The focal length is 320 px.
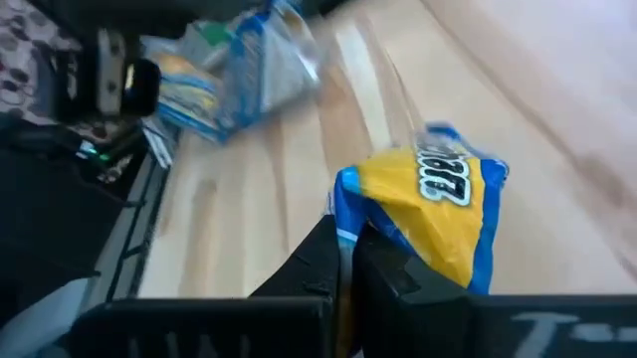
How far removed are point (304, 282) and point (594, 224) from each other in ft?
0.535

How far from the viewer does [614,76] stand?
0.187 m

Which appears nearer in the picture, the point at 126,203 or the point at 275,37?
the point at 275,37

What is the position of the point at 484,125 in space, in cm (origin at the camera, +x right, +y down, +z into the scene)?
(11.3, -3.4, 21.7)

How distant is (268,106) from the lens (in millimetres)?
345

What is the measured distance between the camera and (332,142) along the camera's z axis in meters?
0.293

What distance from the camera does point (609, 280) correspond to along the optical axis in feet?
0.461

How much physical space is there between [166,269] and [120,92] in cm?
21.4

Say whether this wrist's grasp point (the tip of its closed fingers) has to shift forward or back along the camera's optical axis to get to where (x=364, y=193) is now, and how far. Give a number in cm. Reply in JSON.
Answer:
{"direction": "back", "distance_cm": 1.9}

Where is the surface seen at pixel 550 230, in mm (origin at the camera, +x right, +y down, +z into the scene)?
(118, 27, 163)

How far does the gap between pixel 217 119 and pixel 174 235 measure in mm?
138

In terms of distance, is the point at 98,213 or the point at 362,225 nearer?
the point at 362,225

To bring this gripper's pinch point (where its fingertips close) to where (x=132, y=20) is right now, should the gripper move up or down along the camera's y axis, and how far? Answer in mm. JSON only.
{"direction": "up", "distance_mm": 88}

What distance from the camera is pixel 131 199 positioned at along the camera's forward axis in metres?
2.533

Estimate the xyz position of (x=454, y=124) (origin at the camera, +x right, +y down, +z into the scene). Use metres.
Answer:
(0.098, -0.037, 0.231)

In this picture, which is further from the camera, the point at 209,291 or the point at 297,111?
the point at 297,111

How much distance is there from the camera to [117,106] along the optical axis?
0.559 feet

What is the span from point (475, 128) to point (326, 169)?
4.64 inches

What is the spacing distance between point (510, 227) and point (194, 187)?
0.326m

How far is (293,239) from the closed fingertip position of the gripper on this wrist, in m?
0.152

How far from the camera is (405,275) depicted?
6.5 cm

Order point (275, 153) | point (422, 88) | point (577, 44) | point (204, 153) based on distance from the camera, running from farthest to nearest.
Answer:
point (204, 153) > point (275, 153) > point (422, 88) > point (577, 44)

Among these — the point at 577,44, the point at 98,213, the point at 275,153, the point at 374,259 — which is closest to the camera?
the point at 374,259

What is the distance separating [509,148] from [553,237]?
61 millimetres

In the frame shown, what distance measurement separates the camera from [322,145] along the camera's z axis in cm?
29.8

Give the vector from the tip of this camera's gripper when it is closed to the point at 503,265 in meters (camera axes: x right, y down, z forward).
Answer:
(0.085, 0.027, 0.057)

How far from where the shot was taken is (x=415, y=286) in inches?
2.40
